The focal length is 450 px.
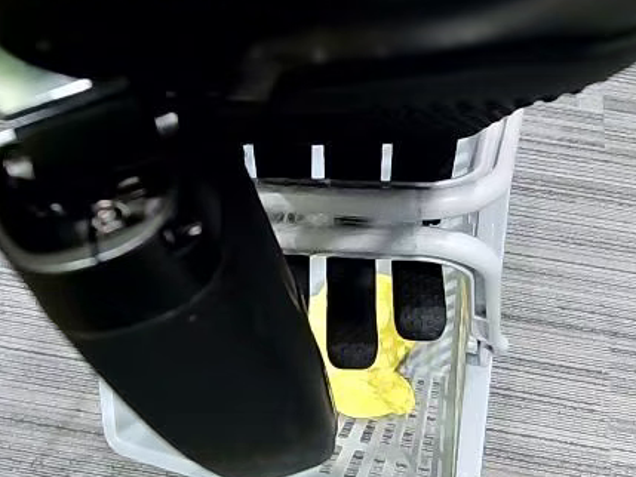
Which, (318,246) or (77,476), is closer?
(318,246)

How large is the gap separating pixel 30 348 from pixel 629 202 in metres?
0.941

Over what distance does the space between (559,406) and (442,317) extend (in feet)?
1.990

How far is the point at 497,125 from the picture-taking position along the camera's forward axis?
126 mm

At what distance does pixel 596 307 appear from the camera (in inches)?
26.13

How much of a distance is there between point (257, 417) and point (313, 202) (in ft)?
0.172

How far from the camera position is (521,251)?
2.280ft

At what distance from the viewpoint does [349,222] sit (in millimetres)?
104

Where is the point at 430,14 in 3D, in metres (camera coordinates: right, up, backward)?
(0.010, 0.021, -0.044)

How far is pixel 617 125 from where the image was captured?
78.4cm

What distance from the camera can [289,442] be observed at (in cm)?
7.5

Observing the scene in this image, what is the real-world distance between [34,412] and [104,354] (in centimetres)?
68.7

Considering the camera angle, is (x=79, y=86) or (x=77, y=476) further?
(x=77, y=476)

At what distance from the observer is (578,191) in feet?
2.415

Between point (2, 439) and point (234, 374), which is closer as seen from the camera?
point (234, 374)

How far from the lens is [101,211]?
49mm

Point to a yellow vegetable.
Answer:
(368, 394)

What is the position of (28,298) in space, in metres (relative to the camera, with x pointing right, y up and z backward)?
(-0.422, -0.088, -0.648)
